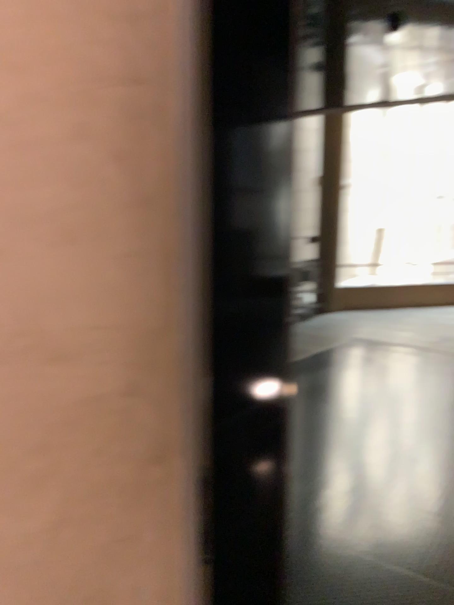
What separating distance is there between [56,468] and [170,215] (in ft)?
1.25

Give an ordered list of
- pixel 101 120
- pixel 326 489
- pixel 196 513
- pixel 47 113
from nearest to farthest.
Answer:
pixel 47 113 → pixel 101 120 → pixel 196 513 → pixel 326 489

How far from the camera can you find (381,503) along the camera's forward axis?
2.90 metres

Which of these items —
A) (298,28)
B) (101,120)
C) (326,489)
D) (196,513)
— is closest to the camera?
(101,120)

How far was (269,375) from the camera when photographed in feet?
3.40

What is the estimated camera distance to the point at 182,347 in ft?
2.58

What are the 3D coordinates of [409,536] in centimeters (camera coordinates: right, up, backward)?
(92, -120, -260)

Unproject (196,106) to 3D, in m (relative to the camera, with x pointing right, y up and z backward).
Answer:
(-0.05, 0.28, -0.73)

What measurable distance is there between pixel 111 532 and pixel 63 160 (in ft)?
1.73

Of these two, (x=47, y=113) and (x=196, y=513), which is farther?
(x=196, y=513)

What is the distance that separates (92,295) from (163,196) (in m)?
0.18

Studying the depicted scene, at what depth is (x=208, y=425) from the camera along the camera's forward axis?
840mm

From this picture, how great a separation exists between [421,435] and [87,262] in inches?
145

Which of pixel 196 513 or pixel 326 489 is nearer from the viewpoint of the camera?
pixel 196 513

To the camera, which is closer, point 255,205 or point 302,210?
point 255,205

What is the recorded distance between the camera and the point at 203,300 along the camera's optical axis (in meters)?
0.79

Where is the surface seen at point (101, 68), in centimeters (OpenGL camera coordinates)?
(-16, 29, -64)

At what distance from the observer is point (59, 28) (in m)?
0.61

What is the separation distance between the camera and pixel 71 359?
0.67 m

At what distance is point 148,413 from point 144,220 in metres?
0.29

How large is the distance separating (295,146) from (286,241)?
19cm

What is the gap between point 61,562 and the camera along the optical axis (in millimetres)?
707

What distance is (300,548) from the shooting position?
247 cm
